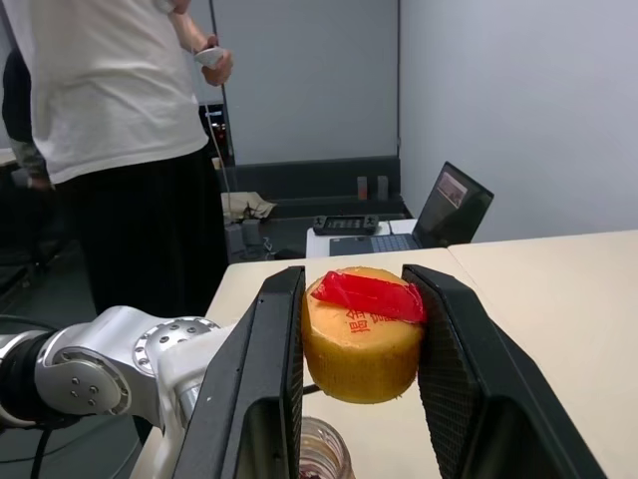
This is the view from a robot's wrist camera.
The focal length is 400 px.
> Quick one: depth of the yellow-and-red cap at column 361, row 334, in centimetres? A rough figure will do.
Roughly 8 centimetres from the viewpoint.
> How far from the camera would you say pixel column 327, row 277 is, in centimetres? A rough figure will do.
Its depth is about 9 centimetres.
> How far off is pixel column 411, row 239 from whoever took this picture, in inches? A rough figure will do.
43 inches, roughly.
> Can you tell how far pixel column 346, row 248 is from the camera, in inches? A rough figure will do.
The camera is 42 inches from pixel column 346, row 248.
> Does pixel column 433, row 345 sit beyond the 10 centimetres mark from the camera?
No
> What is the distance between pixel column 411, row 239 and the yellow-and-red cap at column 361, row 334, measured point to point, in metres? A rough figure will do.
About 1.04 metres apart.
